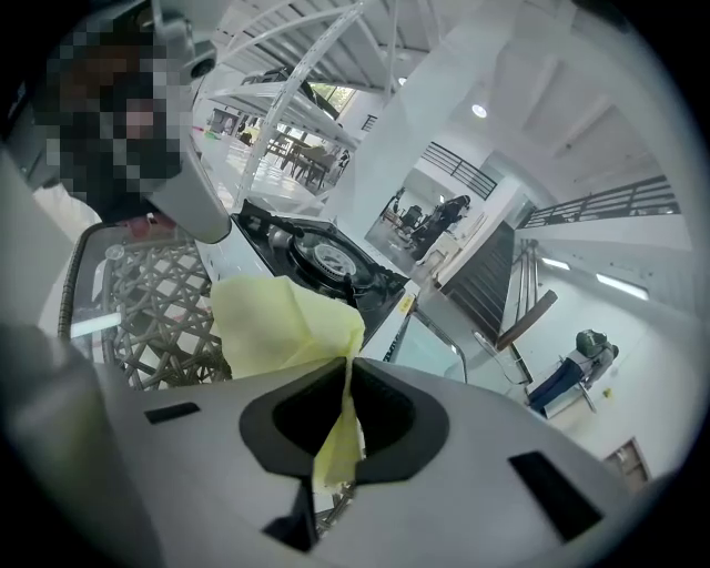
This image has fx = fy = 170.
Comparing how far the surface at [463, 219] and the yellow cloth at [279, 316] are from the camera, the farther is the surface at [463, 219].
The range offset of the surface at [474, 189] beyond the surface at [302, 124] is 11.0 feet.
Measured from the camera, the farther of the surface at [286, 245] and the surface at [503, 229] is the surface at [503, 229].
